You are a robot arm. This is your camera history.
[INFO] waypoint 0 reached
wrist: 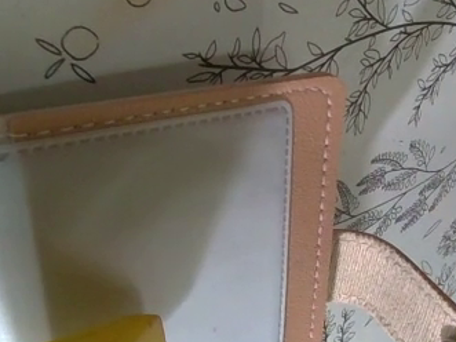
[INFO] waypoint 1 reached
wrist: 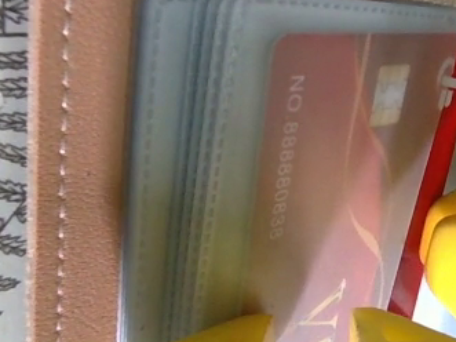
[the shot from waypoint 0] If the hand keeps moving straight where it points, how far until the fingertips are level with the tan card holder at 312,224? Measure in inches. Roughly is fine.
1 inch from the fingertips.
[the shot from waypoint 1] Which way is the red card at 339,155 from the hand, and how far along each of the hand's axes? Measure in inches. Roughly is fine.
0 inches right, 1 inch up and 0 inches forward, gripper frame.
